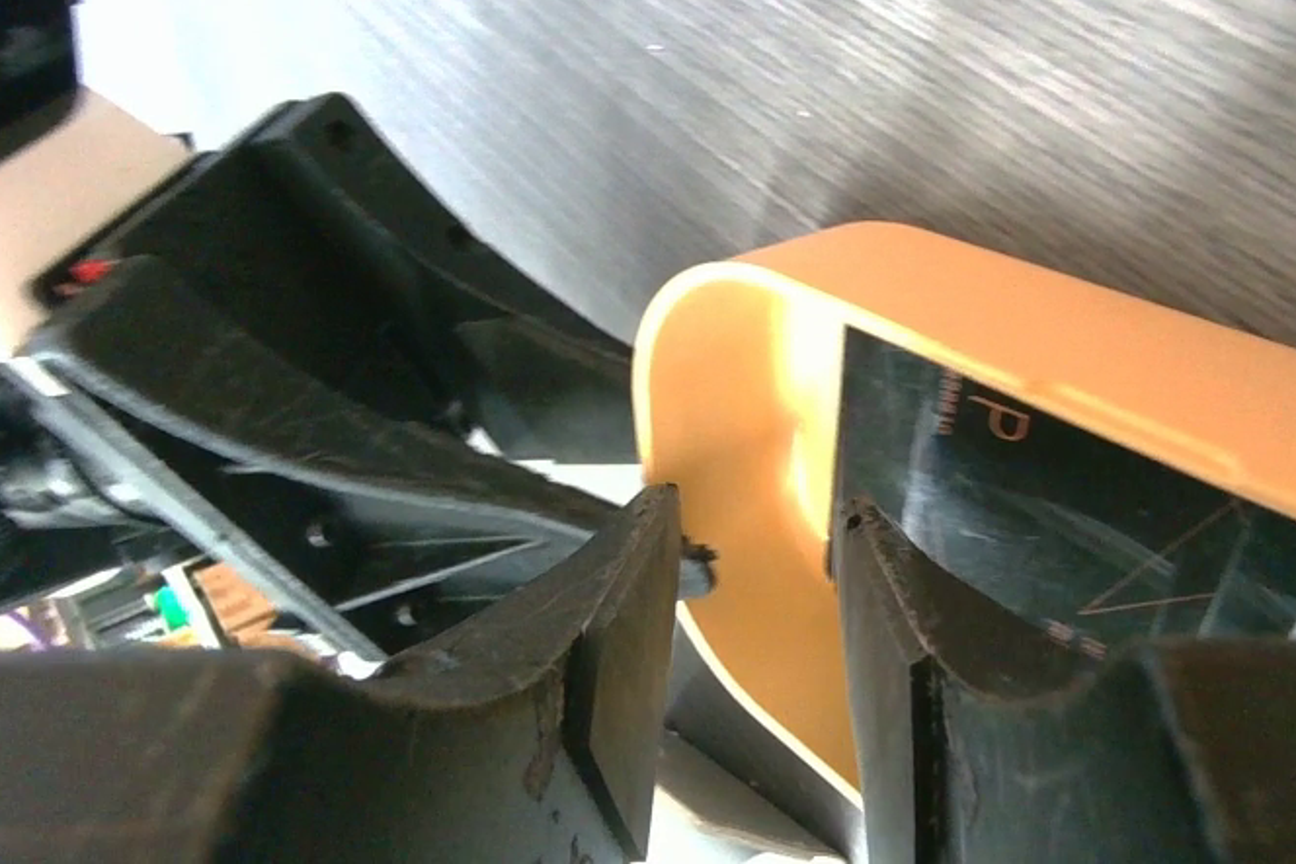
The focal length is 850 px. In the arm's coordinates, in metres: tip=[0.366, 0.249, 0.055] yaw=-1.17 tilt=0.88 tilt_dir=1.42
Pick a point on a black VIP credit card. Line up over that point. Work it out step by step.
Black VIP credit card: pixel (1113, 547)
Where the gripper would land: (865, 450)
Error right in the image ~ 0.050 m
Error up in the image ~ 0.000 m
Image right, in the arm's axes = (cos(yaw), sin(yaw)) = (cos(-1.17), sin(-1.17)) = (0.390, -0.921)
Image up, in the arm's axes = (-sin(yaw), cos(yaw)) = (0.921, 0.390)
Move = error right * image right + error up * image up = 0.050 * (0.390, -0.921) + 0.000 * (0.921, 0.390) = (0.020, -0.046) m
Goal = tip + move = (0.366, 0.249) + (0.020, -0.046) = (0.386, 0.203) m
Length of the move = sqrt(0.020**2 + (-0.046)**2) = 0.050 m
Lined up before moving (within 0.02 m)? 0.050 >= 0.02, so no
